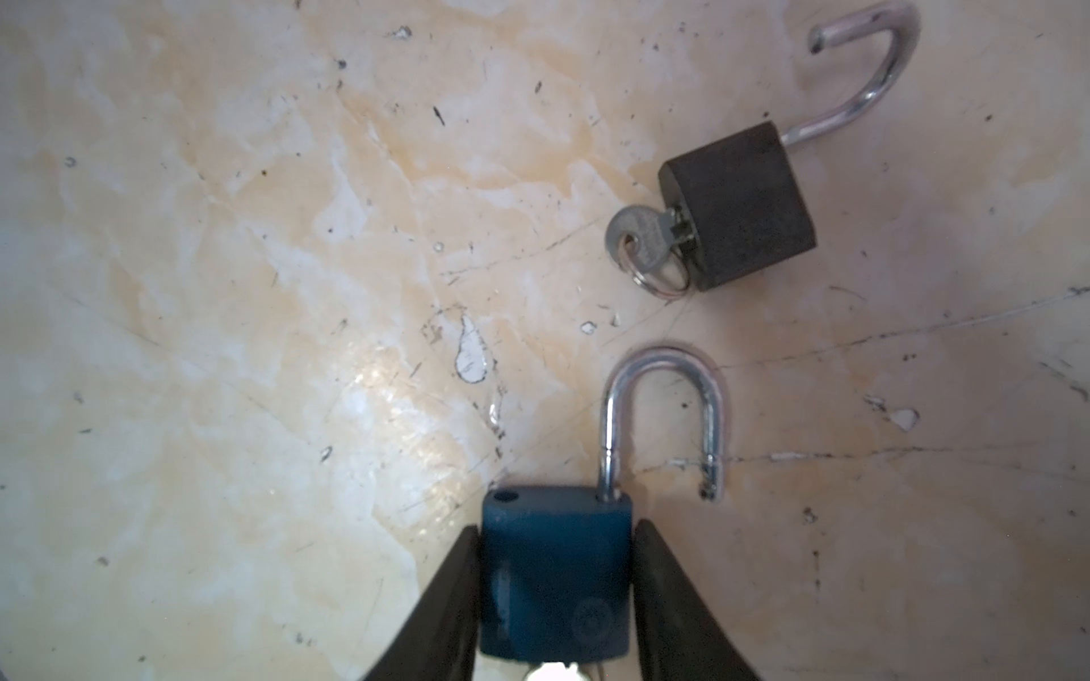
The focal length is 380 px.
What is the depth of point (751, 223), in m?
0.092
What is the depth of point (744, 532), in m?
0.104
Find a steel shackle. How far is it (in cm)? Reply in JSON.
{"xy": [671, 358], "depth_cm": 10.3}
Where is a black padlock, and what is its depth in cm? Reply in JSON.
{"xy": [736, 223], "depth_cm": 9.2}
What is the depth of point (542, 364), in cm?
10.4
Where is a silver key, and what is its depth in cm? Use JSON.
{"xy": [641, 223], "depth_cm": 9.7}
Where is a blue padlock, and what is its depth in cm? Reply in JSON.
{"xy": [554, 533], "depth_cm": 8.6}
